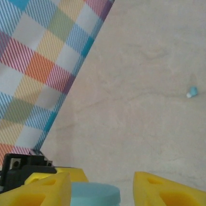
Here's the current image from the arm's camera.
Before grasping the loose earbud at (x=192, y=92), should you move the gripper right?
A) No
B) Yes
B)
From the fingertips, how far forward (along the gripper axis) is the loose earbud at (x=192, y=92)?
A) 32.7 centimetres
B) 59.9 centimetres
A)
